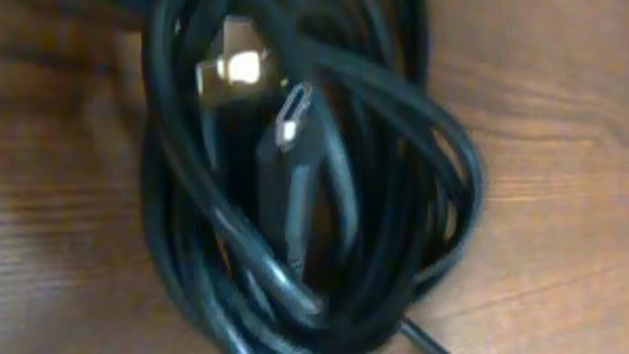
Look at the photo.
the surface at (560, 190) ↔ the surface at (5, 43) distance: 26.9 centimeters
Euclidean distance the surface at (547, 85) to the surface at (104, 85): 22.6 centimeters
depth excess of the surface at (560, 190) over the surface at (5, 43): 19.3 centimeters
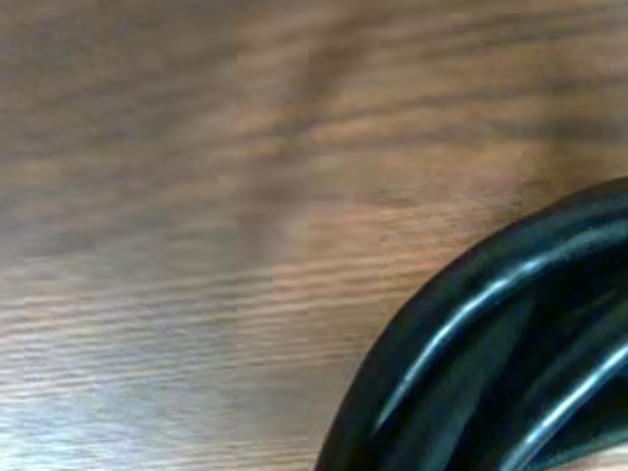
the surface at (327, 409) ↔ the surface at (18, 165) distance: 8.5 centimeters
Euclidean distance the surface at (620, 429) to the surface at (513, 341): 1.6 centimeters
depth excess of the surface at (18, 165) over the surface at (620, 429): 8.2 centimeters
